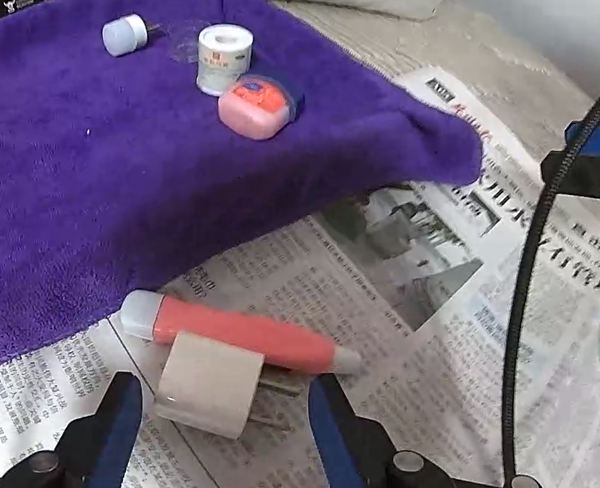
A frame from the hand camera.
I need the actual distance from the spot at pixel (288, 122) to the small white cap located at (125, 34), not the on-screen one. About 118 millimeters
Guess how far the spot at pixel (426, 65) is from the lens. About 277 millimeters
Which is at less depth: the small white cap located at (125, 34) or the newspaper located at (467, 349)? The newspaper
What is the true 3D distance from the pink jar located at (258, 113) to the purple towel located at (97, 159)? About 79 millimeters
depth from camera for the spot at pixel (401, 392) About 149 millimeters
Is the white plug adapter located at (211, 386) in front of the pink jar located at (258, 113), as seen from the camera? Reply YES or NO. YES
Give me the range from the camera to the pink pen located at (238, 331). About 137 millimeters
